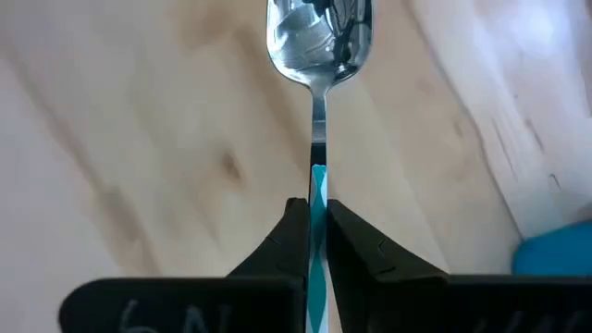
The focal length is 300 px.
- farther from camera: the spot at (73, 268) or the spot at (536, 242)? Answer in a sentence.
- Of the spot at (73, 268) and the spot at (536, 242), the one farther from the camera is the spot at (536, 242).
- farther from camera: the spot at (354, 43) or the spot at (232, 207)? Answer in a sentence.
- Of the spot at (354, 43) and the spot at (232, 207), the one farther from the camera is the spot at (232, 207).
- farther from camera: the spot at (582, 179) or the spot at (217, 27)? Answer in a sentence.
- Of the spot at (582, 179) and the spot at (217, 27), the one farther from the camera is the spot at (582, 179).
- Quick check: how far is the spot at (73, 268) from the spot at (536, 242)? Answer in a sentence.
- In the real scene, the spot at (73, 268) and the spot at (536, 242) are separated by 28.1 cm, point to point.
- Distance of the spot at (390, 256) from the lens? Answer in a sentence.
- Looking through the camera, the spot at (390, 256) is about 6.7 cm away.
